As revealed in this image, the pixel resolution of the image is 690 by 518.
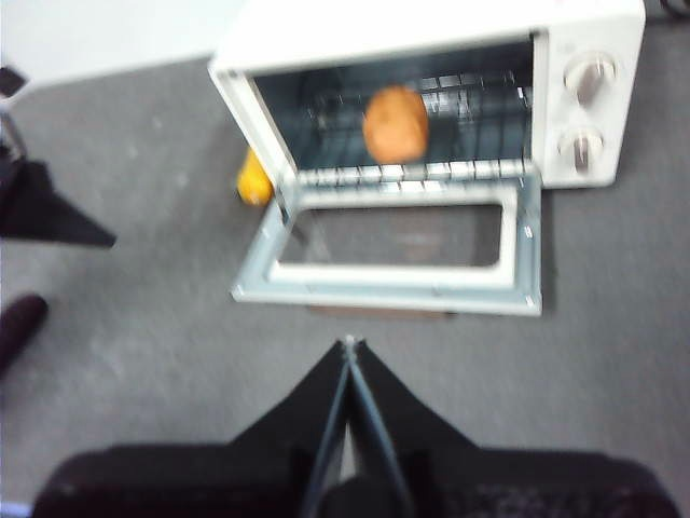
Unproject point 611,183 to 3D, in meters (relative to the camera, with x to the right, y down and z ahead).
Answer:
(0.265, -0.075, 0.501)

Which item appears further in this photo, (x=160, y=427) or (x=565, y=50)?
(x=160, y=427)

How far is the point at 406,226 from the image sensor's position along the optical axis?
537 mm

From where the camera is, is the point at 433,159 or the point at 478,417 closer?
the point at 478,417

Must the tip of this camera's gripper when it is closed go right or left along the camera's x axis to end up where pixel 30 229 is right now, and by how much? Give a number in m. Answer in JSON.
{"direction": "left", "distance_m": 0.242}

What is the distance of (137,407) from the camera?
1.595 ft

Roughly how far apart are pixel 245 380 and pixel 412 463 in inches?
17.04

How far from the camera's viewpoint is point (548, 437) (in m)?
0.379

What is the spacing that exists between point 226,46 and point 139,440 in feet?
1.246

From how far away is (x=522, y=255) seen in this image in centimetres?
44.0

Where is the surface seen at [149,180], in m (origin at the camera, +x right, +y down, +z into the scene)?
(-0.293, -0.110, 0.699)

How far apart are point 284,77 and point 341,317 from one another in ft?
0.870

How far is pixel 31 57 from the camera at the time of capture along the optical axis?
932 millimetres

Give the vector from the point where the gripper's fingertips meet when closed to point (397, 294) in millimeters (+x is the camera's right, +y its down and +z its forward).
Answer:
(41, 9, 326)

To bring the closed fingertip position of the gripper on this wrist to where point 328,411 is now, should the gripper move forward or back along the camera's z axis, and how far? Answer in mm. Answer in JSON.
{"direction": "back", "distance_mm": 43}

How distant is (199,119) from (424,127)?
0.427 m

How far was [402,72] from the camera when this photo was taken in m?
0.594

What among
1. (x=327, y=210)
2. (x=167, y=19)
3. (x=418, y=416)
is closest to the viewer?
(x=418, y=416)

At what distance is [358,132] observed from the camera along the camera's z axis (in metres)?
0.590

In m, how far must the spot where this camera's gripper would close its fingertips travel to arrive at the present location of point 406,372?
0.319

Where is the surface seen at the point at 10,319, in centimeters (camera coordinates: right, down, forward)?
(-39.3, 7.2, 55.7)

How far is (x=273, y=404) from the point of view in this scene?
17.81 inches

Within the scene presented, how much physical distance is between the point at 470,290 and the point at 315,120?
299 mm

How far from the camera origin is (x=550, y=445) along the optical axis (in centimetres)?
37.5

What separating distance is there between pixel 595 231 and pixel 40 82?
1056 mm

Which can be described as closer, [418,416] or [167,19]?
[418,416]

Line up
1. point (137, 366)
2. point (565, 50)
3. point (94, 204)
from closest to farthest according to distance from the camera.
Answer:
point (565, 50) → point (137, 366) → point (94, 204)
